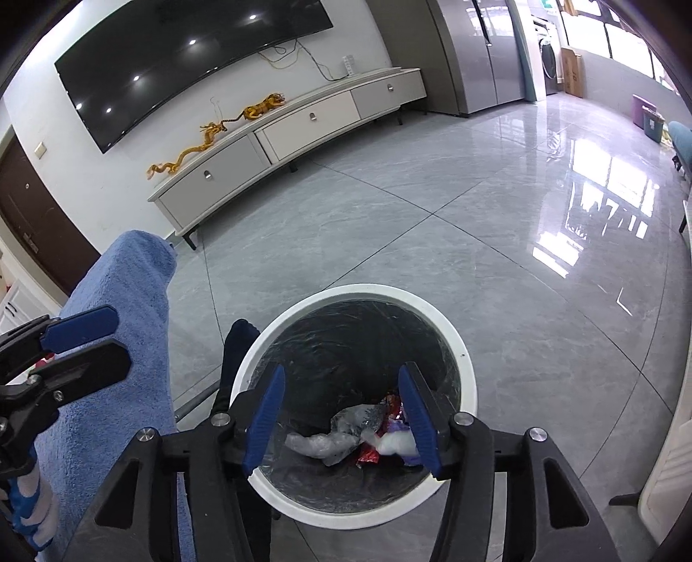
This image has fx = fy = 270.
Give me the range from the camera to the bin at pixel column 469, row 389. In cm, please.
19.3
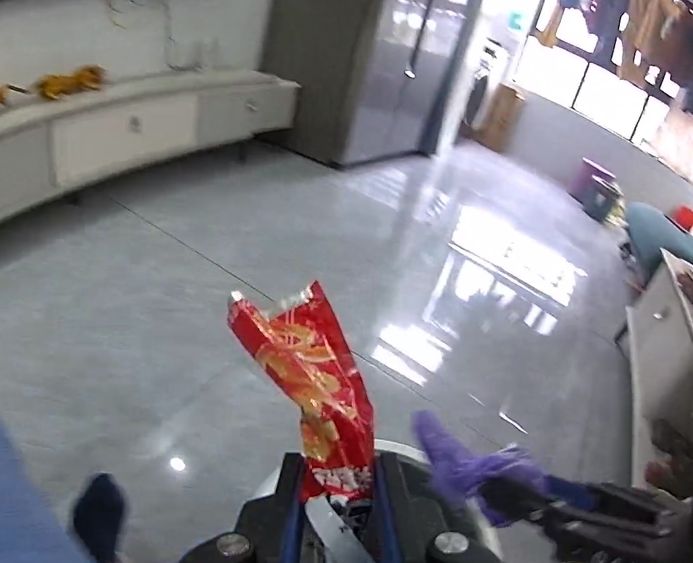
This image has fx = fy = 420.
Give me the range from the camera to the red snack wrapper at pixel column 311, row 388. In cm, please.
11.5
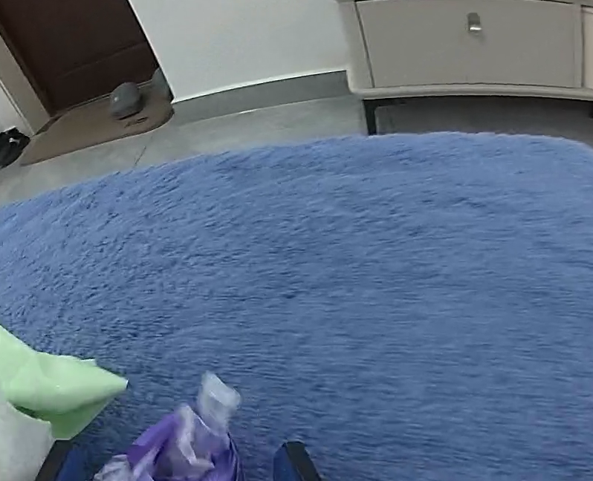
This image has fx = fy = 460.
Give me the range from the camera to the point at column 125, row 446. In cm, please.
13.5
